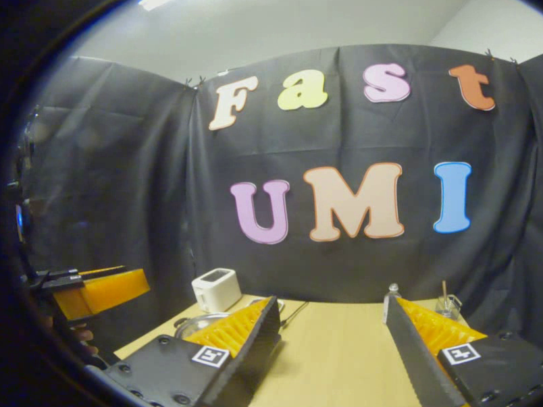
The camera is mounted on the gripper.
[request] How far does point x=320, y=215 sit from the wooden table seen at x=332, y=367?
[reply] 62.8 cm
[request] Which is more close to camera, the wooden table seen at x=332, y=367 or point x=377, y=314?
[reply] the wooden table seen at x=332, y=367
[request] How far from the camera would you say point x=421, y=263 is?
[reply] 67.6 cm
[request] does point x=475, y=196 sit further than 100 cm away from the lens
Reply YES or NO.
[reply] NO
